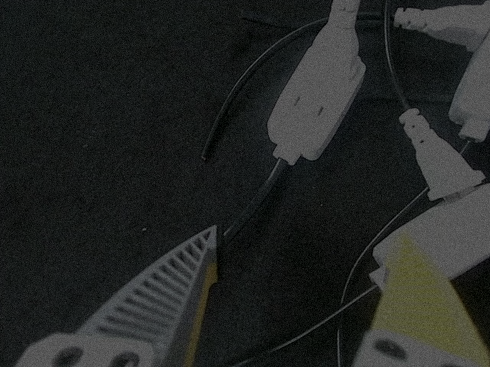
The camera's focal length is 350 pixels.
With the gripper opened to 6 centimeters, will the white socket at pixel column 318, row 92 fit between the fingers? Yes
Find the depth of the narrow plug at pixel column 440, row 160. 14.2 centimeters
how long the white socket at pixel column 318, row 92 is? 6.2 centimeters
